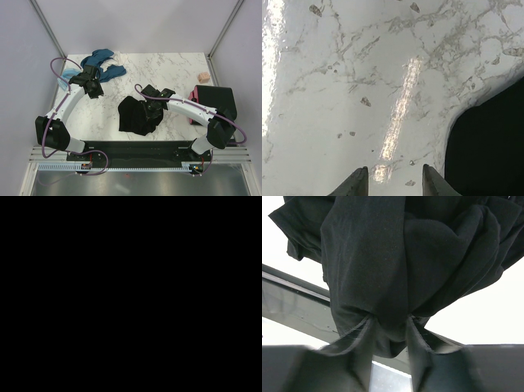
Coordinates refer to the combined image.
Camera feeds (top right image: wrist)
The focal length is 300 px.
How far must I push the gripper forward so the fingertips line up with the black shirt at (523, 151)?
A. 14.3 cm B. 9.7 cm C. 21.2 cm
B
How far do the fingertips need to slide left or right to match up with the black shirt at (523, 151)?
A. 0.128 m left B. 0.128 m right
B
